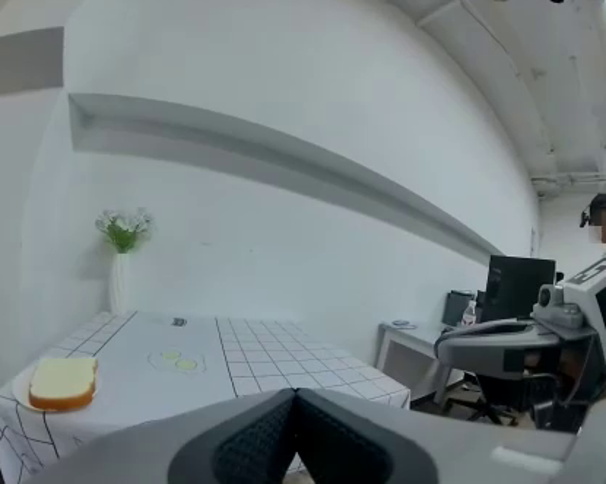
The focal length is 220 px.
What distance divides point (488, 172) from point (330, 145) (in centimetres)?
186.6

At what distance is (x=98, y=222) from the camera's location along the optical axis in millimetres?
521

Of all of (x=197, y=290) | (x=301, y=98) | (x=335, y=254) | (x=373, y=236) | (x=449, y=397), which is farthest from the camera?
(x=449, y=397)

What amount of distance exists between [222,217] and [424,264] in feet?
4.094

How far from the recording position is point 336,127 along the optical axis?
899mm

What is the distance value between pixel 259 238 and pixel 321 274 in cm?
33.2

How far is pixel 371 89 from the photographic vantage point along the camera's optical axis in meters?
1.034

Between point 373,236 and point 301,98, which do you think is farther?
point 373,236

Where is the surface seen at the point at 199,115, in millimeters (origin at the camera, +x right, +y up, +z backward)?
(-351, 449, -695)

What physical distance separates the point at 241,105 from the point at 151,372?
32.53 inches

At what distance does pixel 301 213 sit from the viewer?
96.6 cm

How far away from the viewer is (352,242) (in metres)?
1.082

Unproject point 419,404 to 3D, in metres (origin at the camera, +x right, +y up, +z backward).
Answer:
(1.022, -1.349, -1.420)

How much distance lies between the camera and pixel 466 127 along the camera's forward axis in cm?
157.4

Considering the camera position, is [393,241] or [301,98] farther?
[393,241]

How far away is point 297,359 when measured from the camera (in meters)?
0.519

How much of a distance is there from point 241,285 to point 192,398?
57.0 centimetres

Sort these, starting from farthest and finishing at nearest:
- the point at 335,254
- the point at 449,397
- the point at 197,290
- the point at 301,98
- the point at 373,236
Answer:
1. the point at 449,397
2. the point at 373,236
3. the point at 335,254
4. the point at 301,98
5. the point at 197,290

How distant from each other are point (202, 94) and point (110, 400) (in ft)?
2.823

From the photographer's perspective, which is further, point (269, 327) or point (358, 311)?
point (358, 311)

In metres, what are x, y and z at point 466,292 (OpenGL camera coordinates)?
(1.333, -0.361, -1.516)

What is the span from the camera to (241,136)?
82.9 cm

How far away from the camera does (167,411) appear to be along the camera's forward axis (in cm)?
22.6
